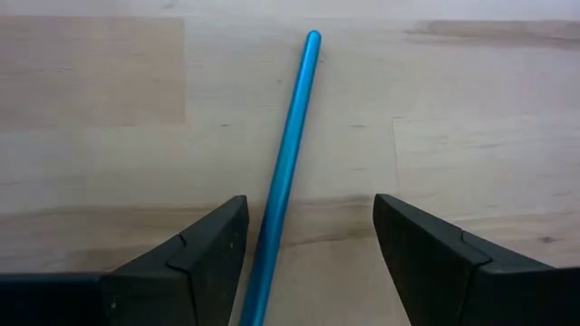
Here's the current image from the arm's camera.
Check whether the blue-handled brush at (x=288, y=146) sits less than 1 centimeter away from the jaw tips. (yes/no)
No.

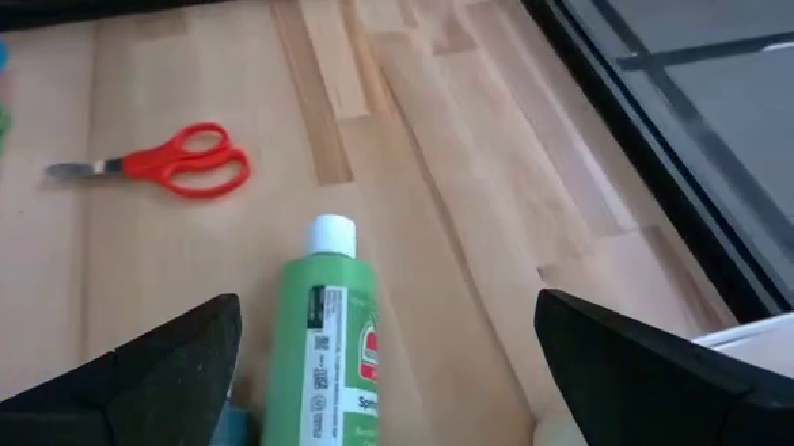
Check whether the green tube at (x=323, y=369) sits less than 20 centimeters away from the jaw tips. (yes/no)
Yes.

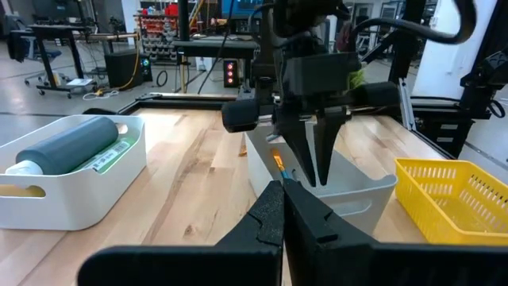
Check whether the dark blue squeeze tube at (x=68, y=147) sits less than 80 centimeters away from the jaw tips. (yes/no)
Yes.

